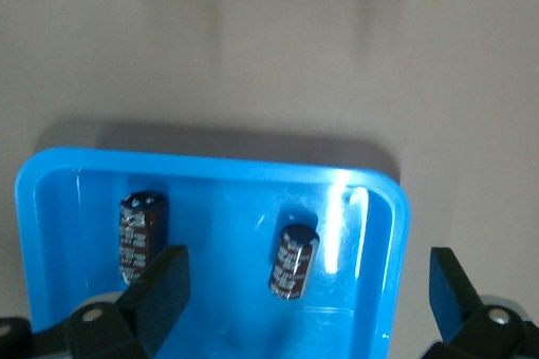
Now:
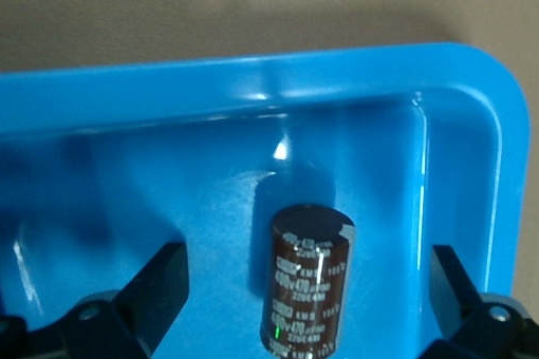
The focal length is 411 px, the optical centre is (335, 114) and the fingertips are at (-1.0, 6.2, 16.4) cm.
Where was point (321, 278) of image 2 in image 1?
[298, 260]
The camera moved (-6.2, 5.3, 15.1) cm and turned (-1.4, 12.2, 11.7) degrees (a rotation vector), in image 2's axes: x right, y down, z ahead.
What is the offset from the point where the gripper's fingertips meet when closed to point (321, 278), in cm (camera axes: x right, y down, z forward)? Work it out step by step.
Match in image 1: (298, 260)
Lens distortion: small
Corrected for the turn = (298, 260) rotated by (1.4, -12.2, -11.7) degrees = (239, 267)
Disparity in x = 239 − 321 = -82 px
Pixels from centre = 239 − 335 = -96 px
Depth = (focal length × move right − pixels from centre × move ahead) / disparity = (411 × (-6.2) − (-96) × 15.1) / (-82) = (-2548.2 − (-1449.6)) / (-82) = -1098.6 / (-82) = 13.4 cm
Right of the camera = (x − centre x) × depth / focal length = (321 − 335) × 13.4 / 411 = -0.5 cm
Down from the camera = (y − centre y) × depth / focal length = (278 − 114) × 13.4 / 411 = 5.3 cm
From the fingertips = (right, down, depth) − fingertips = (-0.5, 5.3, 13.4) − (-1.0, 6.2, 16.4) = (0.5, -0.9, -3.0) cm
If I closed now, would that point be between the fingertips? maybe
